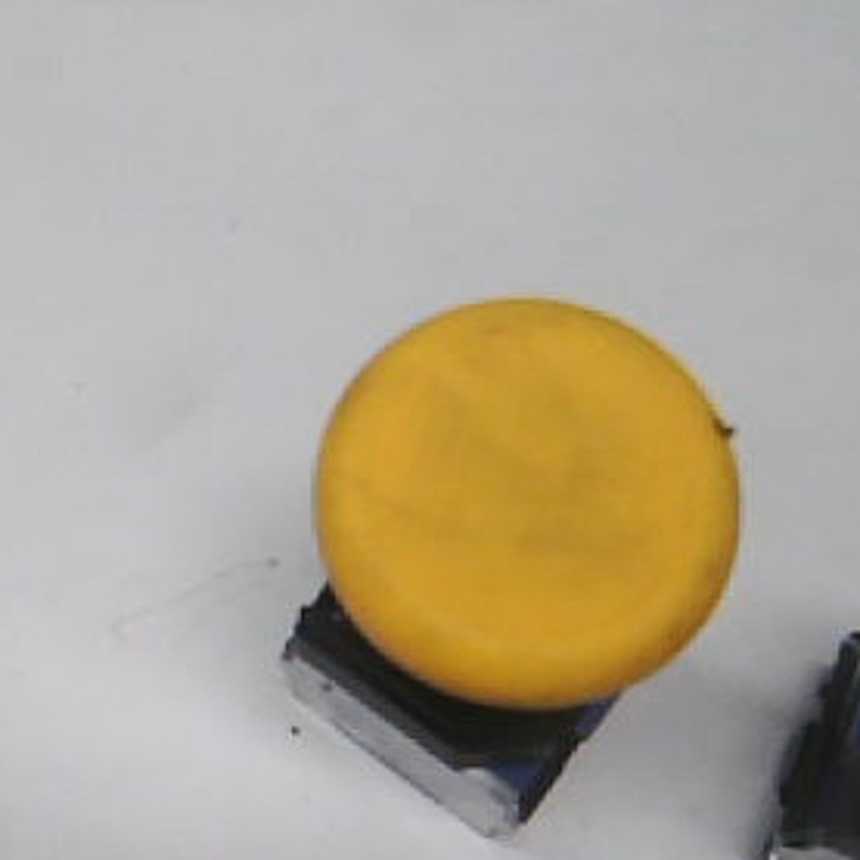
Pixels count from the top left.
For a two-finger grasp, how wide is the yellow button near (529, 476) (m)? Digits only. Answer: 0.037
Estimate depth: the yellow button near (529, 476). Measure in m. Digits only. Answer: 0.134
